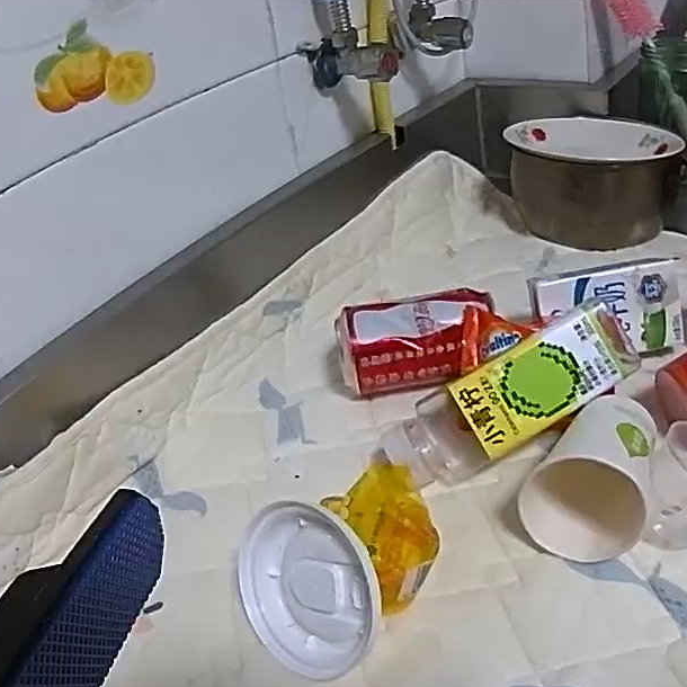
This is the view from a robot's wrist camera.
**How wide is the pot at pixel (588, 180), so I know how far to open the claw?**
roughly 0.160 metres

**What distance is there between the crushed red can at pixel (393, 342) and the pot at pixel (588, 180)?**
roughly 0.262 metres

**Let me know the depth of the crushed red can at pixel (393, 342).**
roughly 0.476 metres

